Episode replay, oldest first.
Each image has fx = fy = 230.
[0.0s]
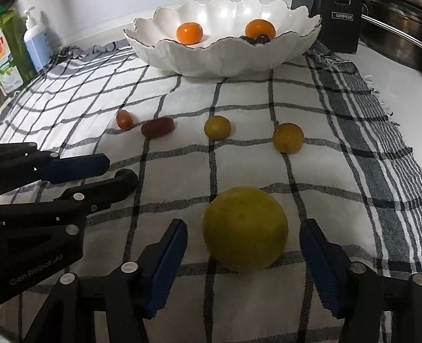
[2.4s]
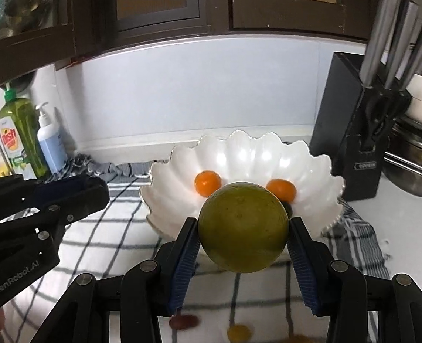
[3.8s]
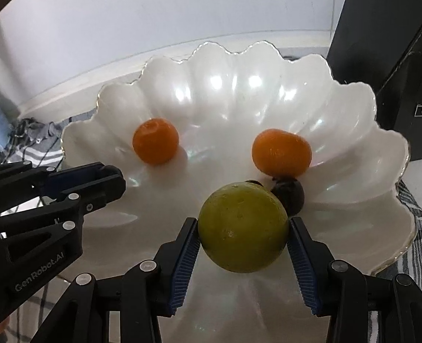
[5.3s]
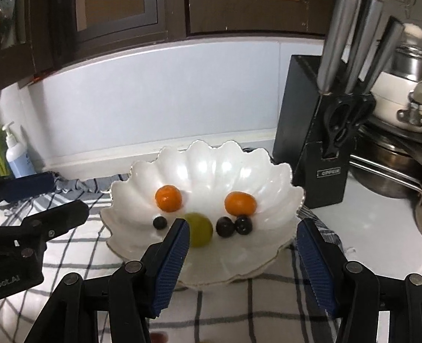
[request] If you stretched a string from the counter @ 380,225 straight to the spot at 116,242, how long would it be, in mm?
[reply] 393
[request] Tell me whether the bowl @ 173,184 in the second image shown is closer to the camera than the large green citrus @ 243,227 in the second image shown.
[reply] no
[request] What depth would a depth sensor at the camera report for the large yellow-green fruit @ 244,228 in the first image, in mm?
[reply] 104
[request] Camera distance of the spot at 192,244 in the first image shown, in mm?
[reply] 143
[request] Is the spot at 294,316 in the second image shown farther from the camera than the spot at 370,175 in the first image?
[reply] yes
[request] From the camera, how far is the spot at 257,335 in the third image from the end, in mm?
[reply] 188
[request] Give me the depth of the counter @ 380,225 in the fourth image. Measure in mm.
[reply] 290
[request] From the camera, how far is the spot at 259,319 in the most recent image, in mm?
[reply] 215
